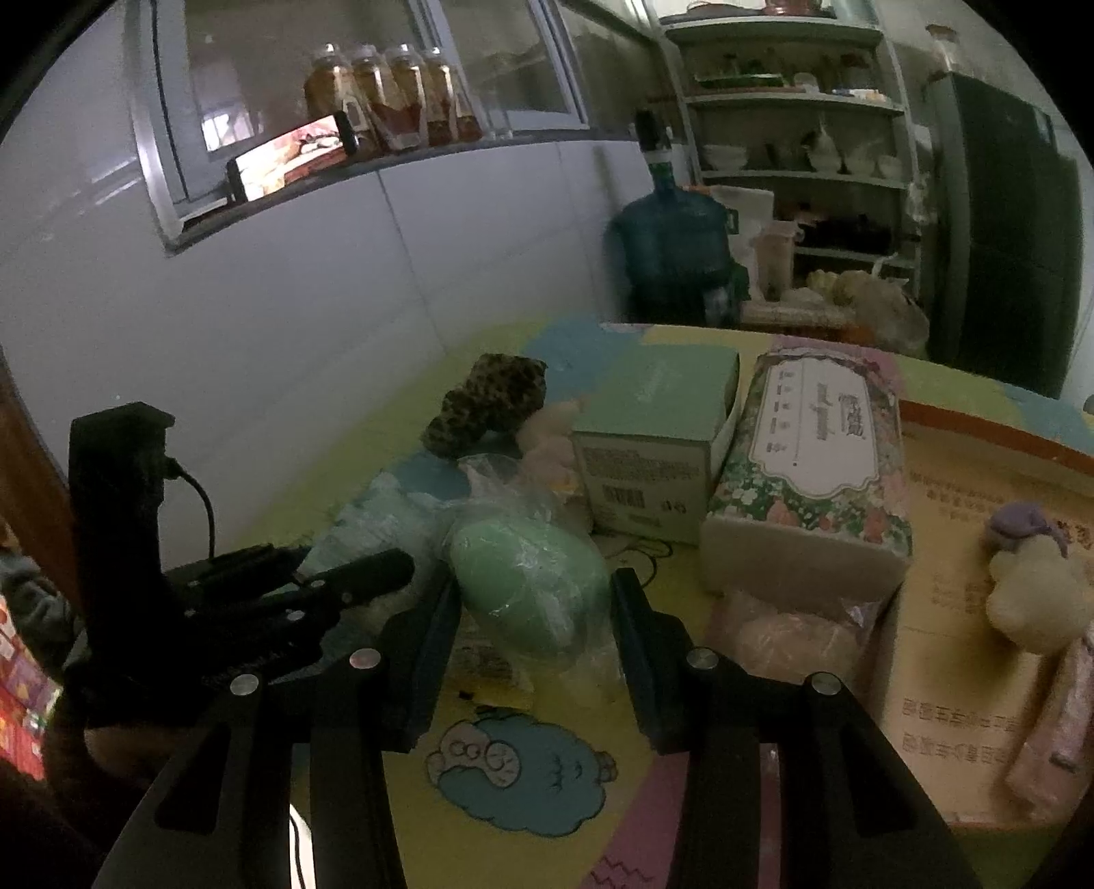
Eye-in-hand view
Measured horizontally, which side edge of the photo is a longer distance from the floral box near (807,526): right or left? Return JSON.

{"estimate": "left"}

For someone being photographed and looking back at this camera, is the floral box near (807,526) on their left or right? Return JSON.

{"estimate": "left"}

